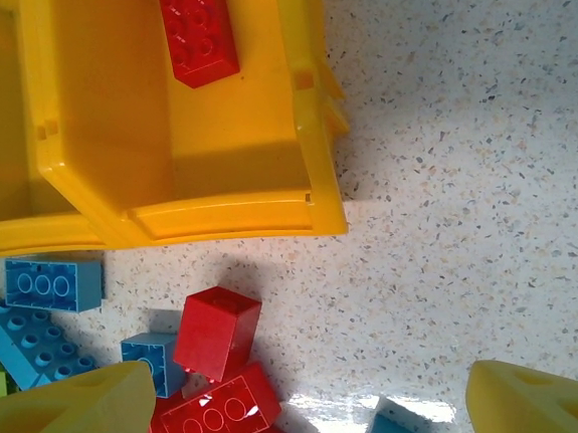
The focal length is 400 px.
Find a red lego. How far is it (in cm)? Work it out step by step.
Pixel: (197, 34)
Edges: (167, 40), (230, 28)
Apparent size = sqrt((230 - 167)^2 + (40 - 28)^2) = 64 px
Physical size ≈ 3.5 cm
Distance = focal length * physical size / apparent size = 400 * 3.5 / 64 = 21.9 cm
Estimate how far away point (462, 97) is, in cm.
19.1
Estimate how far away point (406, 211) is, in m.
0.202
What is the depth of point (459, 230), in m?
0.195
